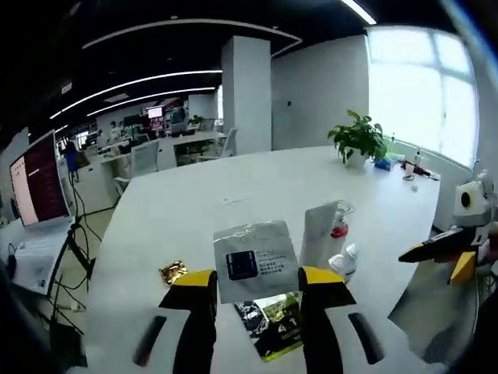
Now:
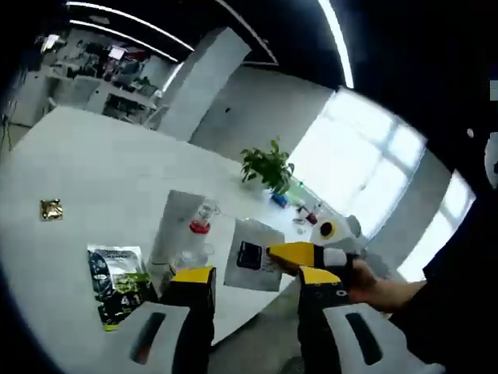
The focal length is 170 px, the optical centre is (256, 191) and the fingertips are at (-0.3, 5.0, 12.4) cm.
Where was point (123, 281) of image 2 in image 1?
[275, 311]
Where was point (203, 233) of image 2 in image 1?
[344, 235]
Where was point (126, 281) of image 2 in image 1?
[278, 309]
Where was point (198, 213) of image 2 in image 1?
[335, 219]
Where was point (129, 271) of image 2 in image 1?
[279, 299]
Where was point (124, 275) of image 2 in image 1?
[275, 305]
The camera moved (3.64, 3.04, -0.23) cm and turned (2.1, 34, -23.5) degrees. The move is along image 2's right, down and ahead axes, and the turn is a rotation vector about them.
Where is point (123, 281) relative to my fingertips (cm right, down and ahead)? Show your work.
In image 1: (275, 311)
Lens distortion: too large to triangulate
Depth: about 18.5 cm
Right of the camera: about -22.0 cm
Down from the camera: about 14.9 cm
From the fingertips = (right, down, depth) - fingertips = (-22.0, 14.9, 18.5) - (-0.3, 5.0, 12.4) = (-21.7, 9.9, 6.1) cm
Between the fingers? no
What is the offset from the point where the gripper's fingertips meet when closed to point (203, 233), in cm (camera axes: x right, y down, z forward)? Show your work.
In image 1: (344, 235)
Lens distortion: too large to triangulate
Depth: about 27.5 cm
Right of the camera: about -9.0 cm
Down from the camera: about 7.2 cm
From the fingertips = (right, down, depth) - fingertips = (-9.0, 7.2, 27.5) - (-0.3, 5.0, 12.4) = (-8.7, 2.2, 15.1) cm
Between the fingers? no
